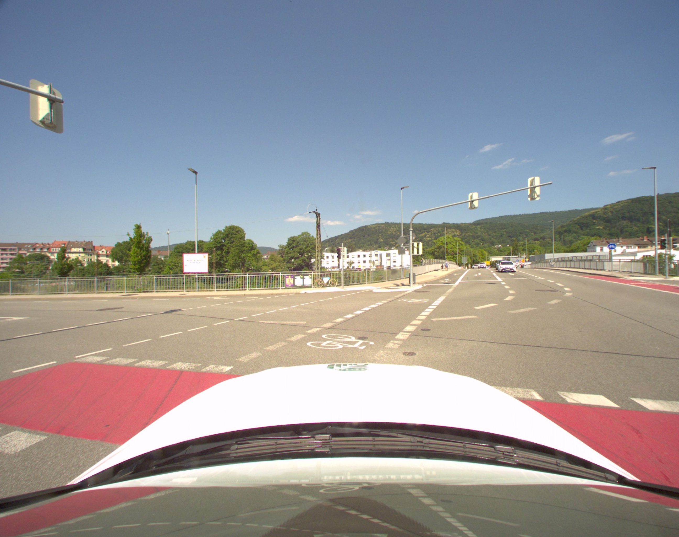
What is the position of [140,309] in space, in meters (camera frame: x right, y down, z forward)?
(-8.85, 1.79, 11.00)

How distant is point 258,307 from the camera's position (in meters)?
10.4

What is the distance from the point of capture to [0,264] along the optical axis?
22.7 m

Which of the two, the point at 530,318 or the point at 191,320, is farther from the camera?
the point at 191,320

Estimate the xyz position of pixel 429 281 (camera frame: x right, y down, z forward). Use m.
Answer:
(7.96, 1.31, 23.76)

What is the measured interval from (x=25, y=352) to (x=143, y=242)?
748 inches

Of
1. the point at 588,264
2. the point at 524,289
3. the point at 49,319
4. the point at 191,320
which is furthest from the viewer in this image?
the point at 588,264

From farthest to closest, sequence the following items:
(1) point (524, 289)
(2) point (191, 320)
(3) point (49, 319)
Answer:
1. (1) point (524, 289)
2. (3) point (49, 319)
3. (2) point (191, 320)

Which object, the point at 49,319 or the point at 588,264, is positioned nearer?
the point at 49,319

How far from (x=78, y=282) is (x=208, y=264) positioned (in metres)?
10.7

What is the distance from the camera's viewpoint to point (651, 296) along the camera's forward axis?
10634 mm

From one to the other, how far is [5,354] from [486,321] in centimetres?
1064

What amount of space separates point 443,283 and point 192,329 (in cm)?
1854

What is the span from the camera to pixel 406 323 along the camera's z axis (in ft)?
22.1

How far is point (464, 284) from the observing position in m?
18.9

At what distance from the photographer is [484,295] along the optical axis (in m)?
12.0

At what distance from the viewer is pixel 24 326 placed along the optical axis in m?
7.94

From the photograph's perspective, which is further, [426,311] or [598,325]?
[426,311]

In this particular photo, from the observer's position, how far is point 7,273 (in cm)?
2247

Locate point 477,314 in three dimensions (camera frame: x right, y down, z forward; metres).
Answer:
(3.95, 1.39, 7.54)

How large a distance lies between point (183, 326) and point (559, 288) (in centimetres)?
1801

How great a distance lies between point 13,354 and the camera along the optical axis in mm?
5109

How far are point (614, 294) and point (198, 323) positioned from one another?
56.1 feet
